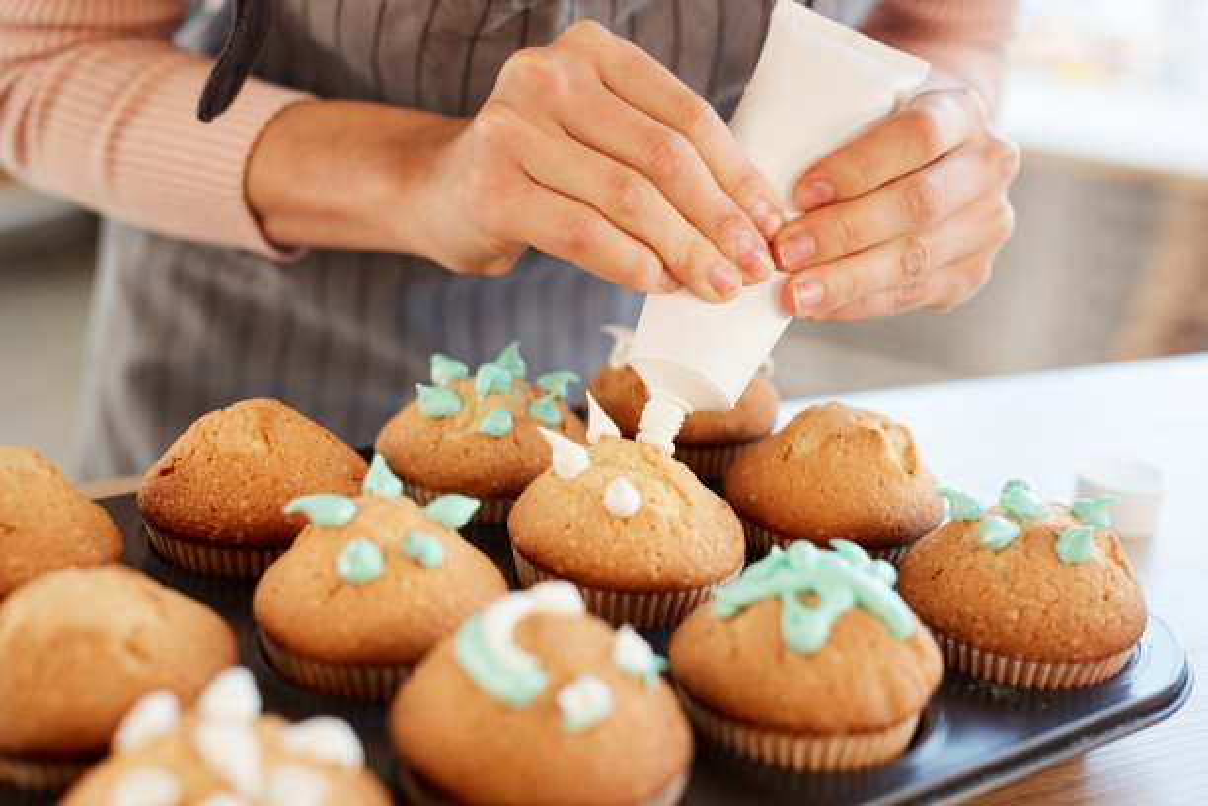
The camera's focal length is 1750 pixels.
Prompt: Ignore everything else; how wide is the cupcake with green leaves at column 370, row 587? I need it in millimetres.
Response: around 69 millimetres

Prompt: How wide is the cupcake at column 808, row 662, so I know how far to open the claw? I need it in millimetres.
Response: around 71 millimetres

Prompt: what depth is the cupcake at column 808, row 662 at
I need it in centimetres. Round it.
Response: around 46 centimetres

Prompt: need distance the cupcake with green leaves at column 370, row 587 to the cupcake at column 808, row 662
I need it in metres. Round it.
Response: around 0.12 metres

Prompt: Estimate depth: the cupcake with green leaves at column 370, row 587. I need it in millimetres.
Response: around 470 millimetres

